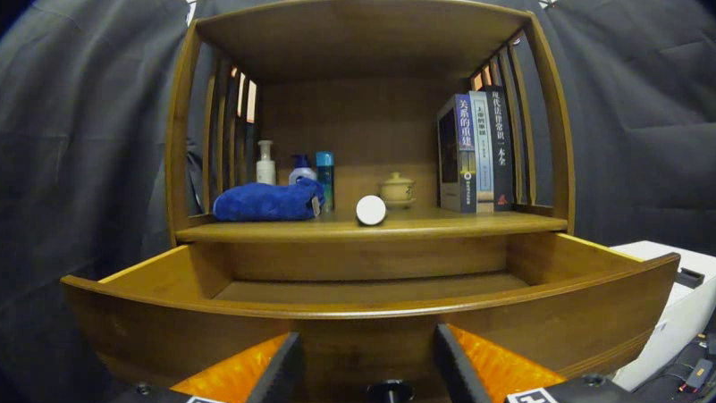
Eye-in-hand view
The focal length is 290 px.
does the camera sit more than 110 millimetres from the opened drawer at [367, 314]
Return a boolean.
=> true
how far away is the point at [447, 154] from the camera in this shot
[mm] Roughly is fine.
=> approx. 615 millimetres
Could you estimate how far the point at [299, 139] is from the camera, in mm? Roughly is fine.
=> approx. 752 millimetres
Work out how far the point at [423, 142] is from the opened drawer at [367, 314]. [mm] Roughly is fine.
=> approx. 669 millimetres
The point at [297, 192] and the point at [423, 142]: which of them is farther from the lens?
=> the point at [423, 142]
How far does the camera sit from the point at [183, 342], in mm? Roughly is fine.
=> approx. 150 millimetres
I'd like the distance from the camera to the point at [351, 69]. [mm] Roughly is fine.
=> approx. 689 millimetres
